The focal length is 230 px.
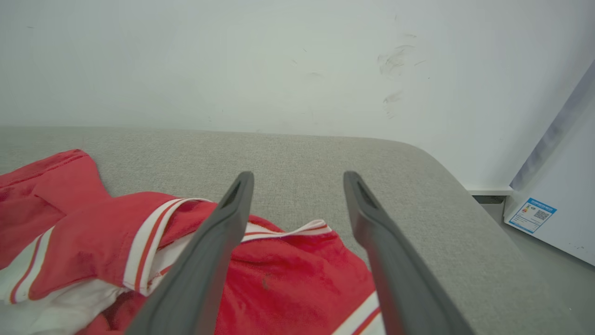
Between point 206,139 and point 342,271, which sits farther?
point 206,139

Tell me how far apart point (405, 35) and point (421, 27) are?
0.120ft

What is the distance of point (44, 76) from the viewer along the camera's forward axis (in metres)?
0.52

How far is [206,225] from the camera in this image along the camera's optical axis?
0.260ft

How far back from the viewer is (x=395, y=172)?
0.34 meters

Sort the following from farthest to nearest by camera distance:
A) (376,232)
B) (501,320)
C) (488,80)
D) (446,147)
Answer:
(446,147) > (488,80) > (501,320) > (376,232)

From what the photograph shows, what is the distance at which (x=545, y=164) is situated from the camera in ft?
2.06

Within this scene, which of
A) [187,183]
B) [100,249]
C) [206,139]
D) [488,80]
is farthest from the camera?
[488,80]

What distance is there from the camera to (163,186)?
0.27m

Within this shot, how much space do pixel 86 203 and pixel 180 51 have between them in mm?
416

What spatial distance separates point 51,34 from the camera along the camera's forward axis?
0.47 metres

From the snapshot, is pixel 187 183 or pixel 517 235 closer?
pixel 187 183

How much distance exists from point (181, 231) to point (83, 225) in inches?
2.60

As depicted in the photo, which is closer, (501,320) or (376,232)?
(376,232)

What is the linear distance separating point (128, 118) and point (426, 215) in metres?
0.71

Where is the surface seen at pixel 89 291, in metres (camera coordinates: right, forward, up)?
(-0.137, 0.142, -0.084)

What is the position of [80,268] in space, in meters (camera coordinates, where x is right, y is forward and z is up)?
(-0.139, 0.138, -0.066)

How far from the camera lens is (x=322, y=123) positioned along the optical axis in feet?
2.02

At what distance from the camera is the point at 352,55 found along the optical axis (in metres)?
0.52

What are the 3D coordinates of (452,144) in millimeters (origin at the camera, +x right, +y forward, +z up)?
(462, 667, 62)

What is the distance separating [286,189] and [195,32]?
43.2cm

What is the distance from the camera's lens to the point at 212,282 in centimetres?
6.7

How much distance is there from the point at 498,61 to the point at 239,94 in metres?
0.65
